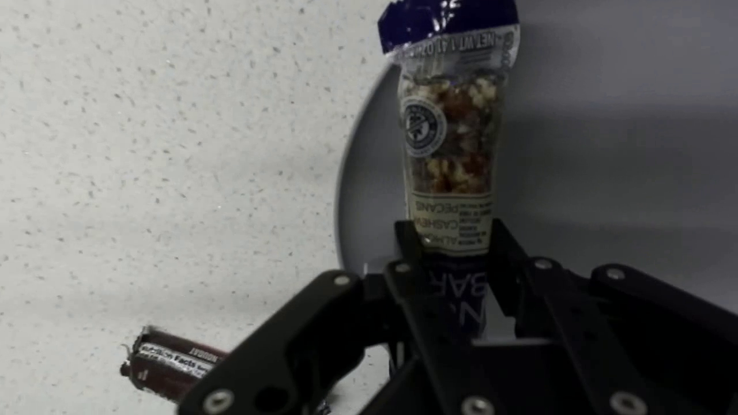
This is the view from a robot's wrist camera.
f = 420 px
Relative to the camera, pixel (x=107, y=56) sits at a depth of 19.2 centimetres.
Pixel (x=548, y=188) sits 21.1 centimetres from the camera.
Of the nut bar at (x=453, y=133) and pixel (x=624, y=270), the more distant from the viewpoint is the nut bar at (x=453, y=133).
As the crow flies, the nut bar at (x=453, y=133) to pixel (x=244, y=333) is 18.7 centimetres.
Seen from the camera, pixel (x=244, y=333) lies at a depth of 25.9 centimetres.
Measured from the camera, pixel (x=624, y=219) is 21.7 centimetres away.
Relative to the camera, pixel (x=89, y=143) sits at a depth of 21.0 centimetres.
